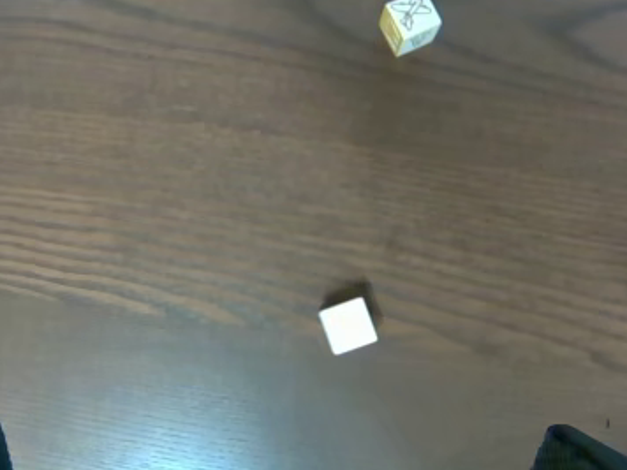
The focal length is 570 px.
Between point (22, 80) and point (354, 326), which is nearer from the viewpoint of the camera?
point (354, 326)

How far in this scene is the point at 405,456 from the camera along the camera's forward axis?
1.296ft

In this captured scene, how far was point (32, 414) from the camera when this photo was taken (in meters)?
0.387

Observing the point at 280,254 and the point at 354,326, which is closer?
the point at 354,326

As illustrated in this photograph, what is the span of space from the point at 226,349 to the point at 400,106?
0.721 ft

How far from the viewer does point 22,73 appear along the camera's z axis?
0.427 meters

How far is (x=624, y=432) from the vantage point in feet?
1.327

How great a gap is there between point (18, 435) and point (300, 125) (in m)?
0.302

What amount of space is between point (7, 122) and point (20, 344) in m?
0.169

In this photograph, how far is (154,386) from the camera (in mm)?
394

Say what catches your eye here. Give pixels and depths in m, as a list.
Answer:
- white block (349, 326): 0.378 m

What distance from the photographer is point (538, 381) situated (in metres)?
0.407

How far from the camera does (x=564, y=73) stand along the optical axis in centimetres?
44.5

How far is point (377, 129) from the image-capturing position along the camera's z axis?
43.2cm

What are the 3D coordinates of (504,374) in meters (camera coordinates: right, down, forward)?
(0.132, 0.097, 0.407)

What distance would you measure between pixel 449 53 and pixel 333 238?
167mm

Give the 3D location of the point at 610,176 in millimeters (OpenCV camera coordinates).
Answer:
(214, -42, 434)
